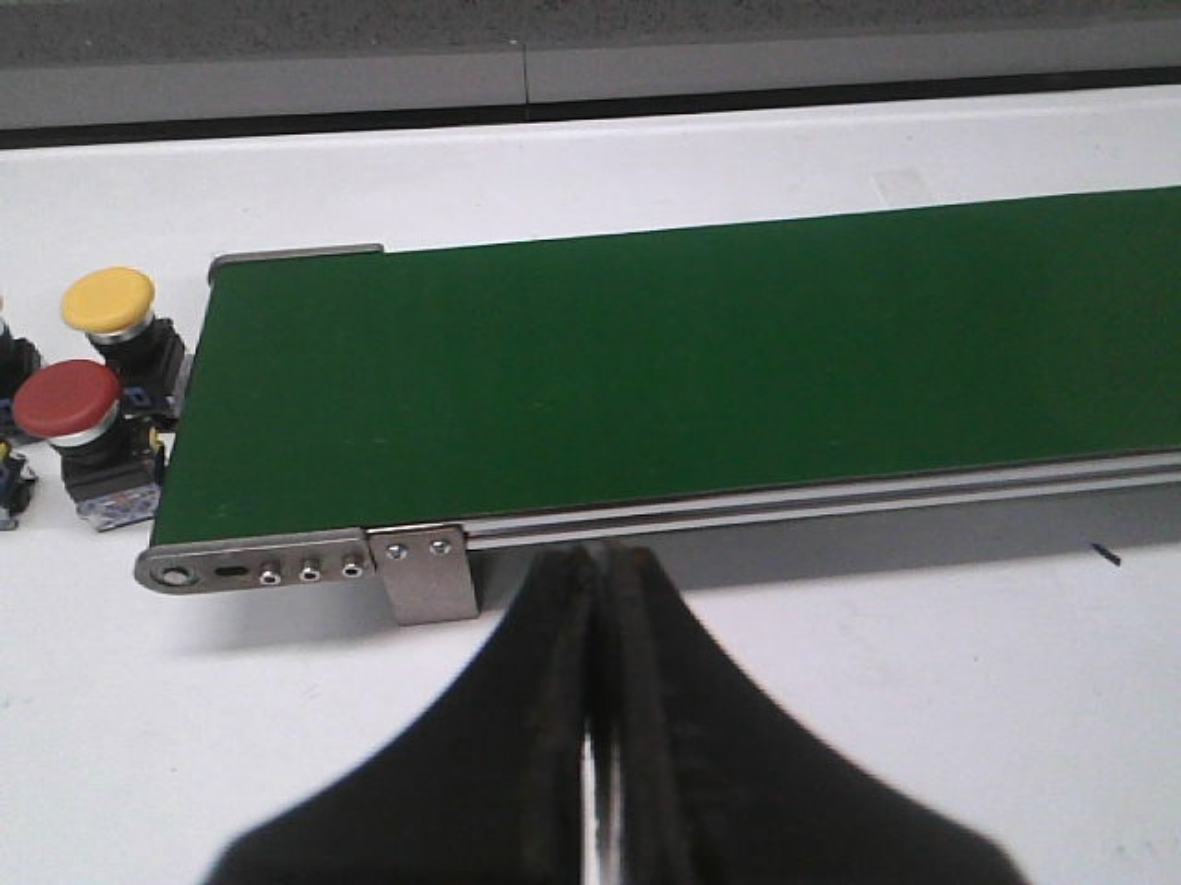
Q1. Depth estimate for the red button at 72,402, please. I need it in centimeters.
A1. 35.6 centimeters from the camera.

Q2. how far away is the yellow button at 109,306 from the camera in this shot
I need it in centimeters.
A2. The depth is 39.0 centimeters.

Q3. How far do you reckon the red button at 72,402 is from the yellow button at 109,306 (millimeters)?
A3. It's about 53 millimeters.

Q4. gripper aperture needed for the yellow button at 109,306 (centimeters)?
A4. Probably around 3.8 centimeters.

